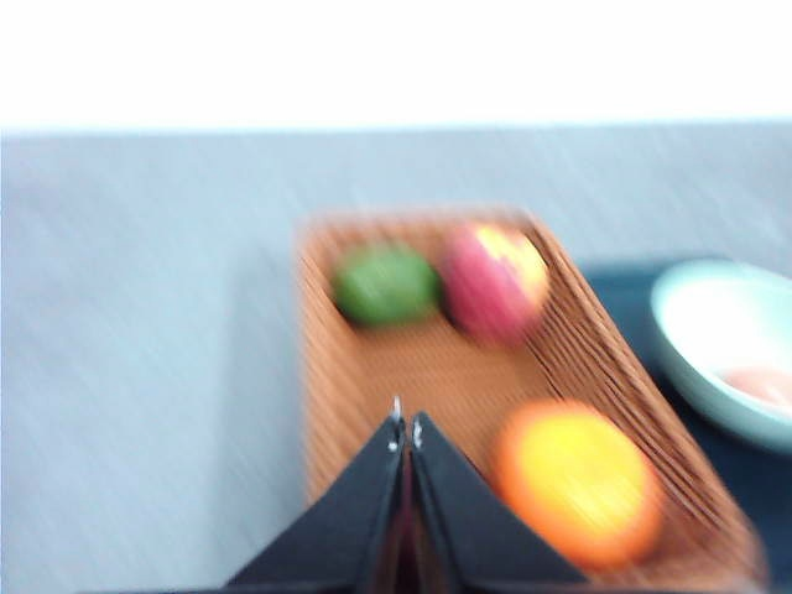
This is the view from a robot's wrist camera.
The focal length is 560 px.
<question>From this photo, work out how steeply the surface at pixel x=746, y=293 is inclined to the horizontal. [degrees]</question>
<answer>62 deg</answer>
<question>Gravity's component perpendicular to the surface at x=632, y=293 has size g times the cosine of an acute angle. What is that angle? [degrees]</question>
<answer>3 deg</answer>
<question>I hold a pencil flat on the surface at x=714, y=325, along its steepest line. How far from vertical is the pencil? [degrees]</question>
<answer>38 deg</answer>
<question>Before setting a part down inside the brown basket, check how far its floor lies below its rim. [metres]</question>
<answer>0.055 m</answer>
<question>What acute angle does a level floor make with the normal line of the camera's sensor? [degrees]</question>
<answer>40 deg</answer>
